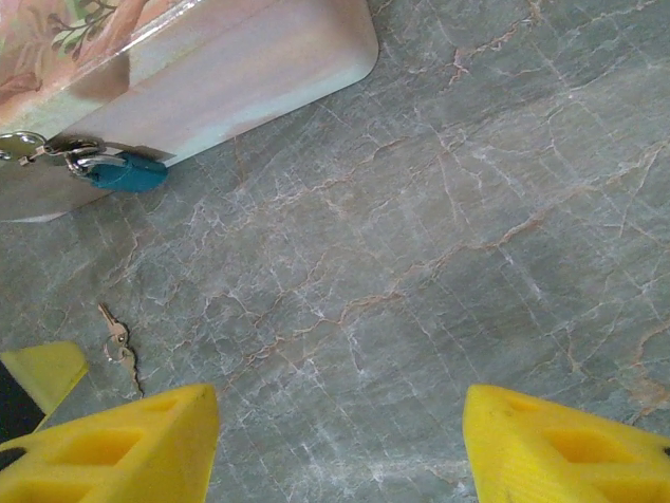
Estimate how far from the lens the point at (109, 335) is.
24.3 cm
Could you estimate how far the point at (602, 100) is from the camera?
14.1 cm
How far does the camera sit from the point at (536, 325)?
15.3 cm
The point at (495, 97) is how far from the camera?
15.5 cm
